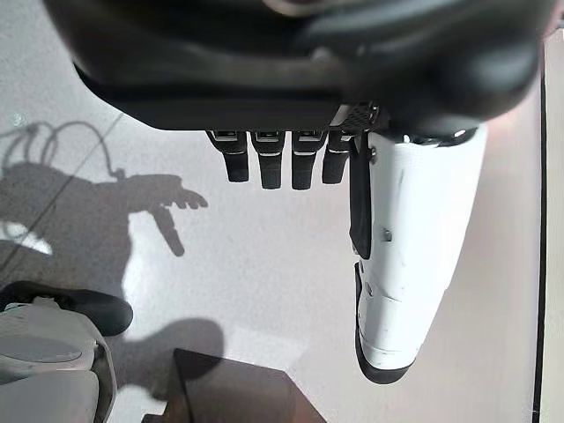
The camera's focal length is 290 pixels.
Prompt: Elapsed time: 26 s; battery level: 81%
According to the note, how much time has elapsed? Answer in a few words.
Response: 26 seconds

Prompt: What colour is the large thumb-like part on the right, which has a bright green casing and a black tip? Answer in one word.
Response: White

Prompt: How far back from the lens is pixel (167, 202)? No need to be exact.
Response: About 0.60 m.

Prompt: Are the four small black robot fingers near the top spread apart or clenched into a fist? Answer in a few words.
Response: Spread slightly apart

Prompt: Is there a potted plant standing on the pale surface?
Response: No, there is no potted plant in view.

Prompt: What's the distance to the spot near (229, 393) from the camera position? No need to be exact.
Response: Its depth is about 0.51 m.

